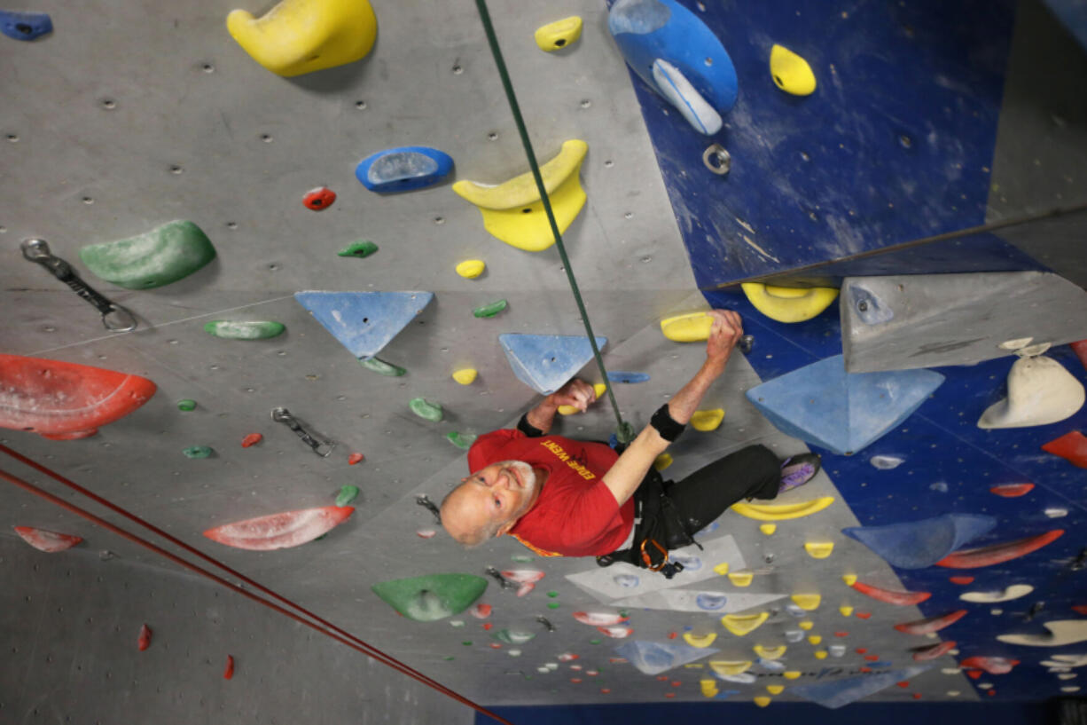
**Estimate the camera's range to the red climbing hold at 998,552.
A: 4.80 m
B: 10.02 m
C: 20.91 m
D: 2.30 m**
A

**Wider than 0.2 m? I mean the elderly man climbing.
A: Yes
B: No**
A

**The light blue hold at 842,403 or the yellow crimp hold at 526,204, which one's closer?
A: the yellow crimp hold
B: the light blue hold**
A

